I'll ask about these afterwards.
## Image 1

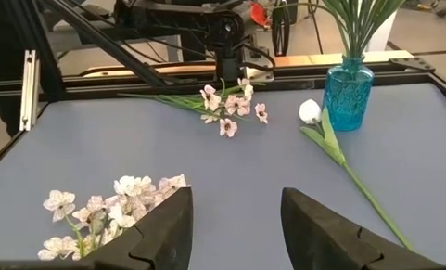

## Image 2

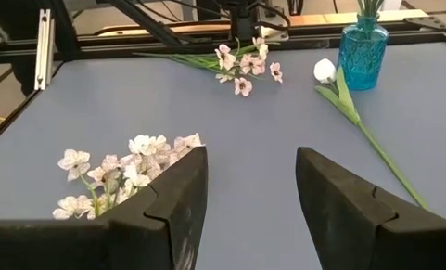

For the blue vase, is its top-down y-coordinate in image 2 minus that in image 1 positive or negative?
negative
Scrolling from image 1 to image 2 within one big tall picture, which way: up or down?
down
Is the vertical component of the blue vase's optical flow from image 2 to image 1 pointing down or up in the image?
down
